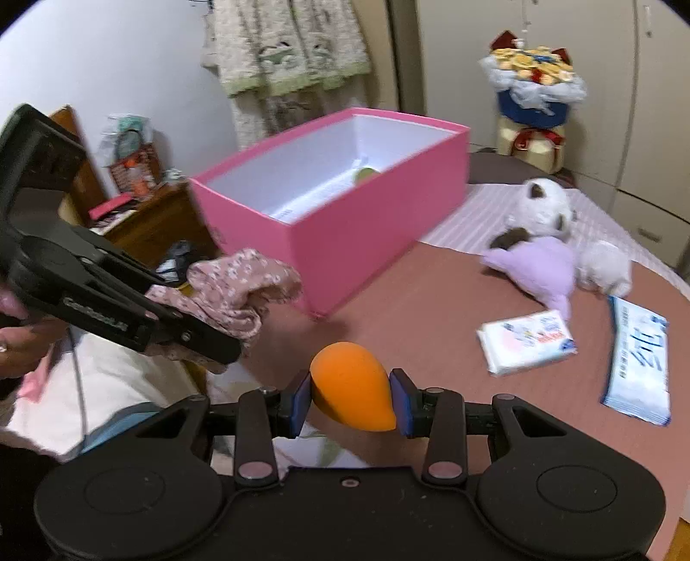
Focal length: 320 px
Of the spot at pixel 297,340 and the spot at pixel 216,298, the one farther from the camera is the spot at pixel 297,340.
The spot at pixel 109,190 sits 1.108 m from the camera.
Judging by eye, the spot at pixel 500,268 is 0.296 m from the camera.
The camera is separated from the spot at pixel 348,105 by 1.156 m.
In this image, the depth of the spot at pixel 368,282 is roughly 0.332 m.
The distance from the camera to the spot at pixel 433,284 is 0.318 m.
